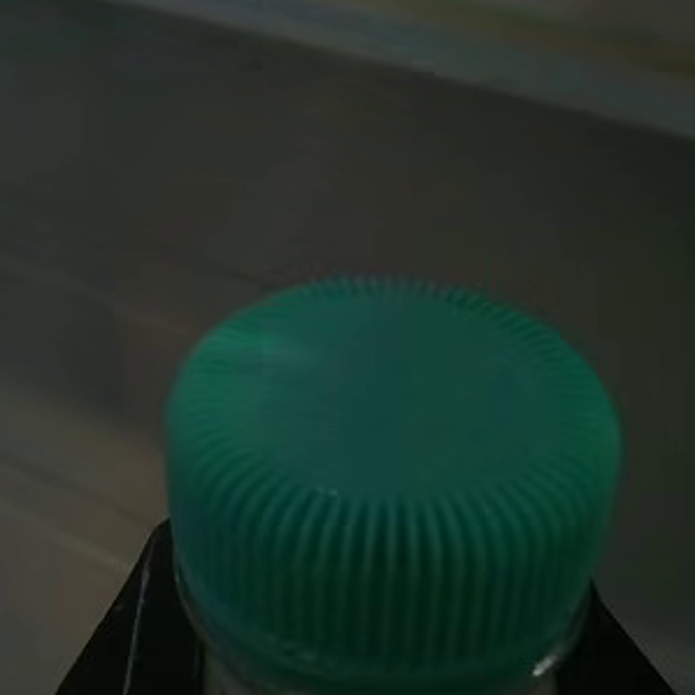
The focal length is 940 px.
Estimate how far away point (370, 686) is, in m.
0.063
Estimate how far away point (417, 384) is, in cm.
7.0
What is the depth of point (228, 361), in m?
0.073
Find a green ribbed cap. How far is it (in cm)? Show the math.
Location: (393, 449)
Opposite edges: (170, 495), (612, 495)
Apparent span = 612 - 170 = 442 px
Actual span ~ 3.1 cm
Depth = focal length * actual span / apparent span = 940 * 3.1 / 442 = 6.6 cm
